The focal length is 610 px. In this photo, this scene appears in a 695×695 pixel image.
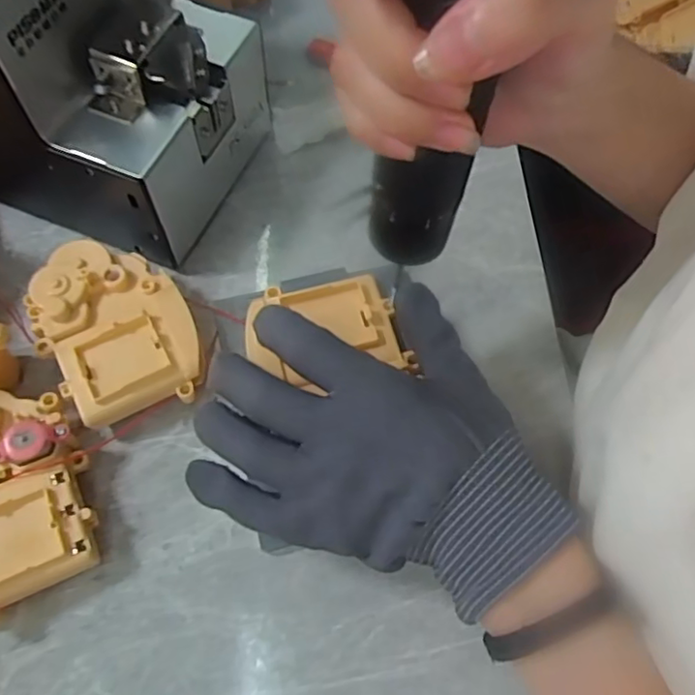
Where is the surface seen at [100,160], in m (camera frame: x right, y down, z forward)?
(-0.119, -0.090, 0.296)

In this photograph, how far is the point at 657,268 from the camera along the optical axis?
27.5cm

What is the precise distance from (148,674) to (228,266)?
0.217 m

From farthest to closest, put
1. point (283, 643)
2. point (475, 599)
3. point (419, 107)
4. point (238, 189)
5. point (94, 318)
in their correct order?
point (238, 189)
point (94, 318)
point (283, 643)
point (475, 599)
point (419, 107)

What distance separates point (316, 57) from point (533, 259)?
0.218m

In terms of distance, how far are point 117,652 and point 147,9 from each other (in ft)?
1.052

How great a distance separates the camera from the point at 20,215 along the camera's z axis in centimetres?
38.1

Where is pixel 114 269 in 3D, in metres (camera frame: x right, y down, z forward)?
(-0.124, -0.042, 0.328)

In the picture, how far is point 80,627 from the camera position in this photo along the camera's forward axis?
0.284 metres

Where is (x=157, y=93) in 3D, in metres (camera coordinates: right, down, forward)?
(-0.096, -0.128, 0.309)

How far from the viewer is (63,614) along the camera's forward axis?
286mm

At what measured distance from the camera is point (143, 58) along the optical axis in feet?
0.977

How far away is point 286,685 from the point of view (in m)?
0.274

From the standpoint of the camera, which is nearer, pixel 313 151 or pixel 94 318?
pixel 94 318

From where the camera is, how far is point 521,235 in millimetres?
381

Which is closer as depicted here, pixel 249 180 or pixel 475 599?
pixel 475 599

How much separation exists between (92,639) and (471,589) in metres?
0.178

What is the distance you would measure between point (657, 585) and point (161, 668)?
21.2 centimetres

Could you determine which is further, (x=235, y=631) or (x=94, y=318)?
(x=94, y=318)

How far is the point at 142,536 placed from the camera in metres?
0.301

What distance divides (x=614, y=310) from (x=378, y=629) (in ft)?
0.638

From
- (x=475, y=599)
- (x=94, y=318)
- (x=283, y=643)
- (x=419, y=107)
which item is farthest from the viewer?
(x=94, y=318)

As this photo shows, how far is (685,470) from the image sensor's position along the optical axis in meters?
0.188
